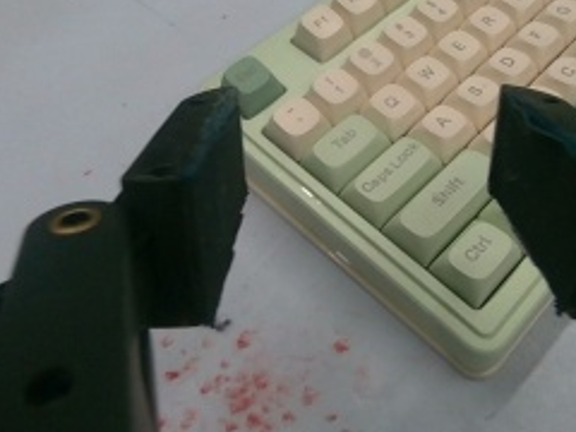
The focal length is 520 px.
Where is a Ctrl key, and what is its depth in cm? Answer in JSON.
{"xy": [483, 253], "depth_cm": 14.9}
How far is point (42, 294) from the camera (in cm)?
6.3
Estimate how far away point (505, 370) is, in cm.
15.7
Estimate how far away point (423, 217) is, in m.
0.156
